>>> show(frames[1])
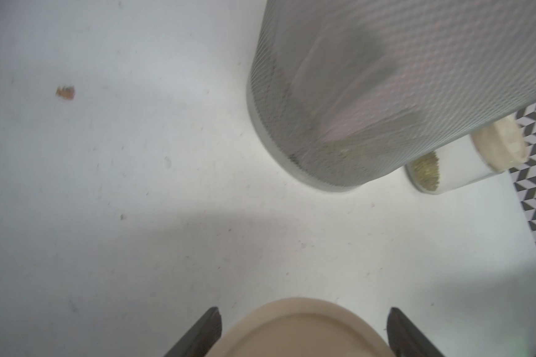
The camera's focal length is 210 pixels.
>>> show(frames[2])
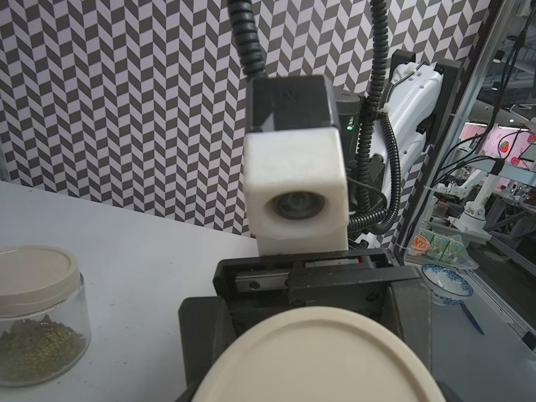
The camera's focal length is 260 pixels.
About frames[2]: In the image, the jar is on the left.
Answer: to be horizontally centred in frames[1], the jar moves left.
